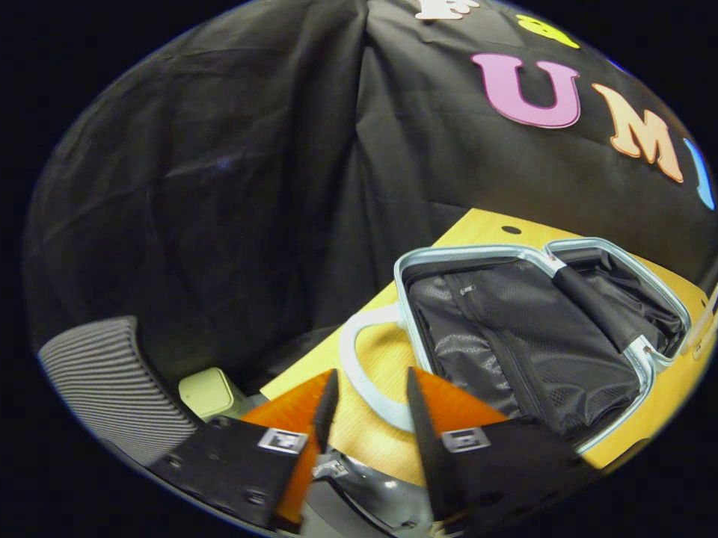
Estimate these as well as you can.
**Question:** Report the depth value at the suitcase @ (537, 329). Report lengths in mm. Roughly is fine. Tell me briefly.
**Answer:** About 181 millimetres from the camera.

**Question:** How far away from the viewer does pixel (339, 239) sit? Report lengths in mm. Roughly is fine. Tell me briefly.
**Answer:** Close to 834 millimetres.

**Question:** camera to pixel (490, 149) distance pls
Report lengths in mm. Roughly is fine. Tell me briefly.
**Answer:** It's roughly 546 millimetres from the lens.

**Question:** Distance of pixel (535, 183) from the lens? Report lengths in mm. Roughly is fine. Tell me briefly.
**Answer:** It's 511 millimetres away.

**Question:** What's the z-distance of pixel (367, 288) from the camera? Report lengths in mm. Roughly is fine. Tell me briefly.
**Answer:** 965 millimetres or so.

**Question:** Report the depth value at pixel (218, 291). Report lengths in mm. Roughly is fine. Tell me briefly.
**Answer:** Somewhere near 543 millimetres.

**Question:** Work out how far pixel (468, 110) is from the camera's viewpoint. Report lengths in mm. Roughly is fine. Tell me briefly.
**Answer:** Around 509 millimetres.

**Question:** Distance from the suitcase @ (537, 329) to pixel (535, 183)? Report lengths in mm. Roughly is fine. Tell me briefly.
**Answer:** About 586 millimetres apart.

